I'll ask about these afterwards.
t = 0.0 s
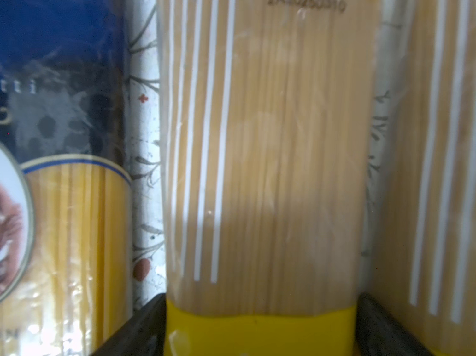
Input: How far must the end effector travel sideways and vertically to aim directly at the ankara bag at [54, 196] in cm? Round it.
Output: 7cm to the left / 5cm up
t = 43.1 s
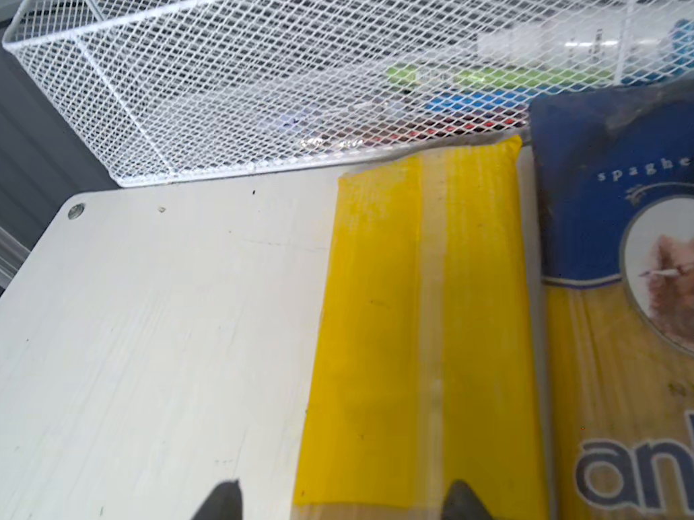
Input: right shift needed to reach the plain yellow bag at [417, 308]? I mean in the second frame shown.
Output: yep
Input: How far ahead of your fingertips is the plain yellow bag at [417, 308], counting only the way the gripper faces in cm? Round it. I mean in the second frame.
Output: 8cm
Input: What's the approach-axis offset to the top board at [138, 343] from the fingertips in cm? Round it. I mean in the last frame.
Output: 13cm
